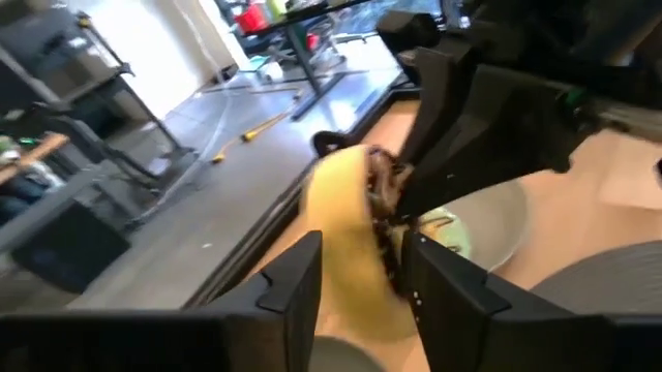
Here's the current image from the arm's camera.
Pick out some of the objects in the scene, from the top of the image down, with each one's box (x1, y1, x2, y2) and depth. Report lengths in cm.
1. red bucket: [235, 4, 268, 32], 261.8 cm
2. office chair: [302, 13, 345, 68], 385.6 cm
3. red bucket: [306, 33, 320, 51], 397.4 cm
4. gray plate: [445, 181, 530, 271], 34.3 cm
5. gray plate: [532, 241, 662, 313], 25.6 cm

